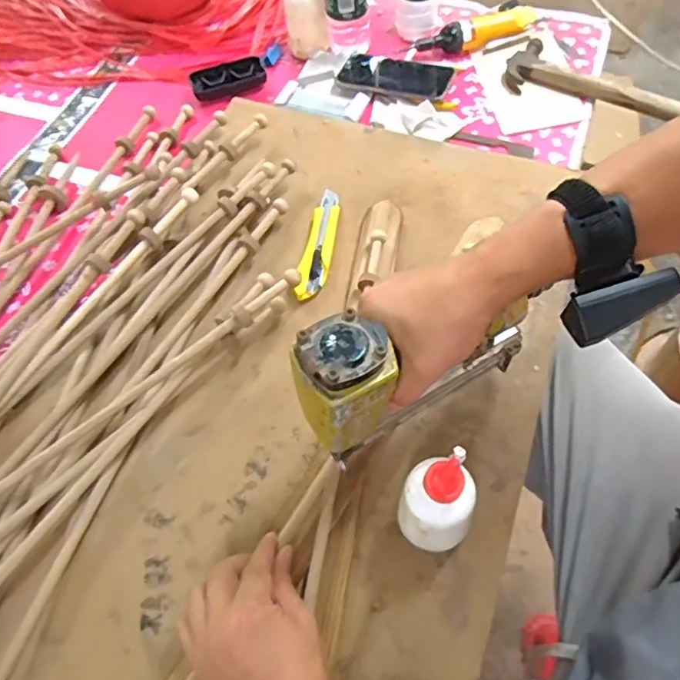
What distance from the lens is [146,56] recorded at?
862mm

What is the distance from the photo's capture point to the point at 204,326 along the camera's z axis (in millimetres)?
611

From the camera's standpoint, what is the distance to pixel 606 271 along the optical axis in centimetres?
35.4

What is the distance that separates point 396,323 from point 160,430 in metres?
0.30

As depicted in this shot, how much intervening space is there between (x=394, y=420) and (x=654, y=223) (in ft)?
0.82

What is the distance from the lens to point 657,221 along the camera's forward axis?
13.40 inches

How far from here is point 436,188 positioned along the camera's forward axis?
706 millimetres

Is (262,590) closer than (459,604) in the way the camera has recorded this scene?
Yes

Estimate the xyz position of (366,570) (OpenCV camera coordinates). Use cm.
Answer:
(2.3, 20.3, 48.2)

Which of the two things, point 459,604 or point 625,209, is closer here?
point 625,209

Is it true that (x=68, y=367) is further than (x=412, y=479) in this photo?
Yes

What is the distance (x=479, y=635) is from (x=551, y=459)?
0.677 feet

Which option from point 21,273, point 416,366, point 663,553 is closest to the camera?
point 416,366

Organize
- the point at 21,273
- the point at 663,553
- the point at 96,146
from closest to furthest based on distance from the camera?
the point at 663,553
the point at 21,273
the point at 96,146

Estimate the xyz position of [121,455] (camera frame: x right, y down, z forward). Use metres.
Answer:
(-0.212, 0.112, 0.545)

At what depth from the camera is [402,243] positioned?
0.66 m

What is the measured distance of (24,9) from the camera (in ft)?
3.00

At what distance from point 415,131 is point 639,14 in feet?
4.50

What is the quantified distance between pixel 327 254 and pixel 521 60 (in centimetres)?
41.9

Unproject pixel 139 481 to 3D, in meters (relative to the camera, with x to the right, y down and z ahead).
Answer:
(-0.191, 0.135, 0.534)

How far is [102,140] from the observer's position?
2.579ft

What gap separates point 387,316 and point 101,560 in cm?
34.7

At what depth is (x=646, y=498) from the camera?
1.701 feet
